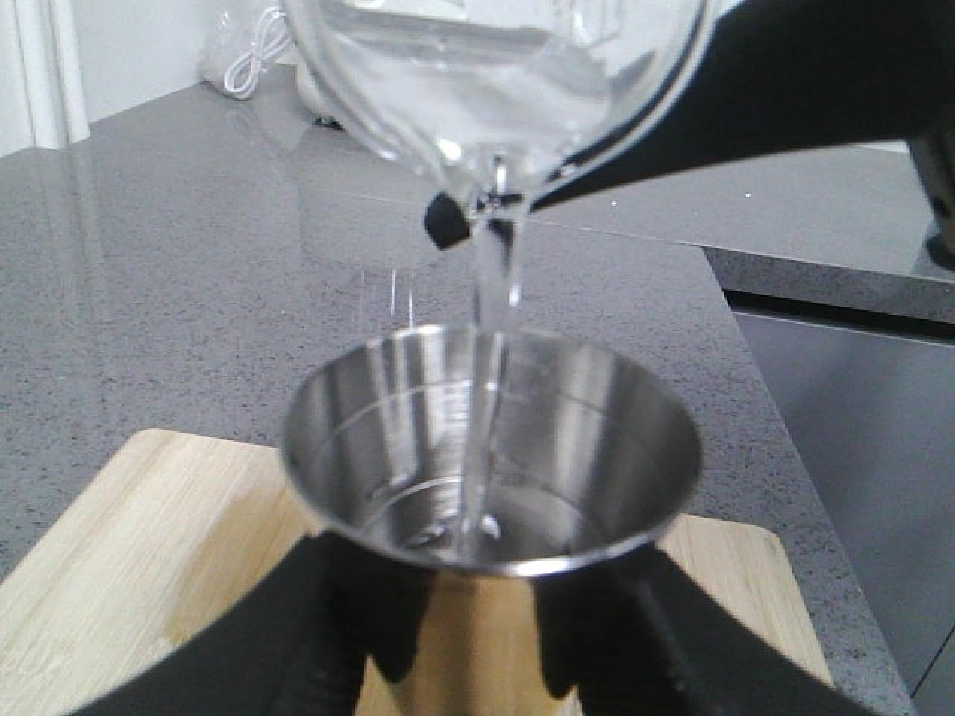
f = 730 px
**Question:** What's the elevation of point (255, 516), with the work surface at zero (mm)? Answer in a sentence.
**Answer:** It's 17 mm up.

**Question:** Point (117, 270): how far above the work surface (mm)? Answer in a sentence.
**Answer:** Its height is 0 mm.

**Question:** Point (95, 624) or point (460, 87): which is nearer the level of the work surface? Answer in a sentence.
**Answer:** It's point (95, 624).

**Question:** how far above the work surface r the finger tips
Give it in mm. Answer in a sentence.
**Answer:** I'd estimate 139 mm.

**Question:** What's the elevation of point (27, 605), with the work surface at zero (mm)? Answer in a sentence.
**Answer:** It's 18 mm up.

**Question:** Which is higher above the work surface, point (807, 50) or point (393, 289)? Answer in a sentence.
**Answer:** It's point (807, 50).

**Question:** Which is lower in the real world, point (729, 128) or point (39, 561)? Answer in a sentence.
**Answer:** Point (39, 561) is lower.

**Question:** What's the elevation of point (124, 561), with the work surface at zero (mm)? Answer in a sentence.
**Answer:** Its height is 17 mm.

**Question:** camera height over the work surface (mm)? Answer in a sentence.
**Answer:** The camera is at 221 mm.

